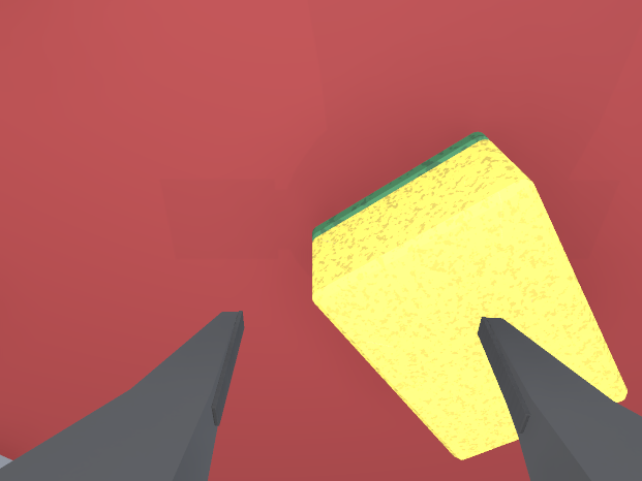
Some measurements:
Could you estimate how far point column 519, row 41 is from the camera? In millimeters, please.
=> About 122mm.
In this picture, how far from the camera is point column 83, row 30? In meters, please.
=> About 0.118m.
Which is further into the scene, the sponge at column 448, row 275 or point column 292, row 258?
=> Point column 292, row 258.
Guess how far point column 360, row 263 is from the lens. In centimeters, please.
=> About 11.8cm.
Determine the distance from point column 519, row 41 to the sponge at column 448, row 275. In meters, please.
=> About 0.068m.
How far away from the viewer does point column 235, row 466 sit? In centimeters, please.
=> About 22.9cm.
